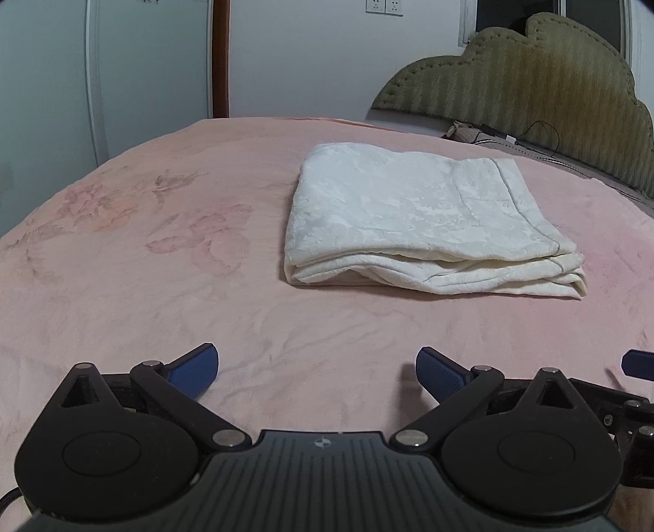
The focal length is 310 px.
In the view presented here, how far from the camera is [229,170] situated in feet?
1.213

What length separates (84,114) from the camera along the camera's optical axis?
579 millimetres

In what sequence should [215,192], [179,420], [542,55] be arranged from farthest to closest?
[542,55]
[215,192]
[179,420]

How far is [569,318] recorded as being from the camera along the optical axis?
0.205 metres

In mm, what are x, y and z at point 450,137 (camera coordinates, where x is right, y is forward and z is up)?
(554, 1247, 580)

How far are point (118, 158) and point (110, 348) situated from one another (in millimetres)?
395

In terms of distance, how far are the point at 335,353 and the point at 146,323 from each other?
4.64 inches

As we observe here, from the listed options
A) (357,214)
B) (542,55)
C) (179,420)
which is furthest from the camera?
(542,55)

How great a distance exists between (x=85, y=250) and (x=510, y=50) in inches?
65.77

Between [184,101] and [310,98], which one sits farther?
[310,98]

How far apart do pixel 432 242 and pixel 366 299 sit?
0.196ft

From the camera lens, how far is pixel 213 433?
6.1 cm

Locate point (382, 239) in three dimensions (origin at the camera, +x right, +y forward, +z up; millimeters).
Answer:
(36, 200, 17)

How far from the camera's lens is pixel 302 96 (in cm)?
134.7

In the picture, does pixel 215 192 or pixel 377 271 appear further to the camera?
pixel 215 192

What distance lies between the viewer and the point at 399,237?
20.5 centimetres

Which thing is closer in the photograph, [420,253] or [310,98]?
[420,253]

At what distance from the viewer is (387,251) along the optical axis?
203mm

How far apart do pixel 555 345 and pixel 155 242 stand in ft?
1.085

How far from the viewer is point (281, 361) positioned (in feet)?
0.534

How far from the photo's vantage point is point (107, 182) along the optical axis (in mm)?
315

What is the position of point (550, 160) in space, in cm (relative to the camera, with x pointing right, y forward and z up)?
(98.8, 106.7, 47.1)

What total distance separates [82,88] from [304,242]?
0.846 m
